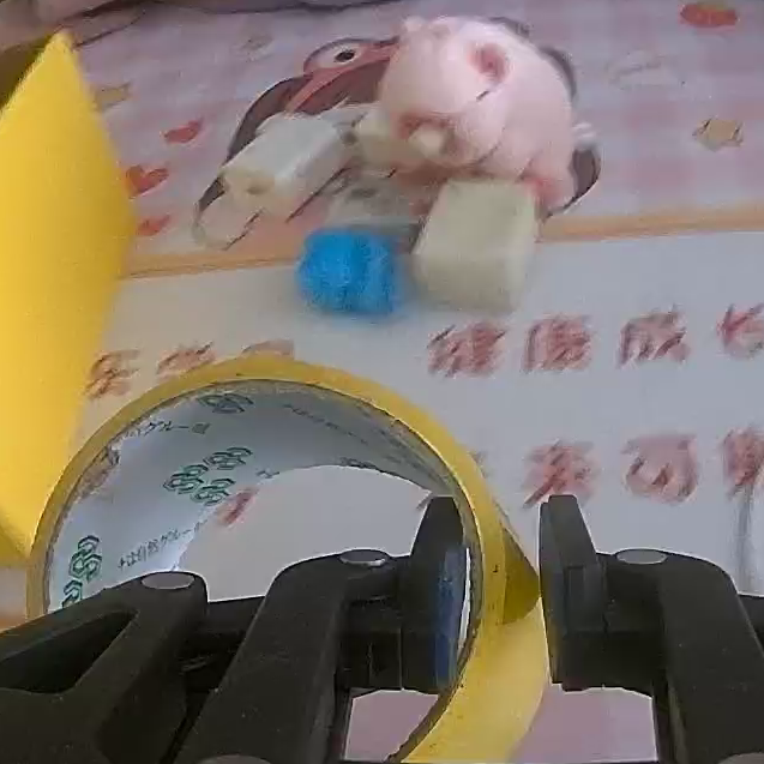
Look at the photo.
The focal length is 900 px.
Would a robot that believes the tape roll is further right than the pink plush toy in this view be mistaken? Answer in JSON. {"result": "yes"}
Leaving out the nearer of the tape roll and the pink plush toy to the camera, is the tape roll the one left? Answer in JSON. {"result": "no"}
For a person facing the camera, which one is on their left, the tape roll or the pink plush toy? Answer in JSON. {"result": "the pink plush toy"}
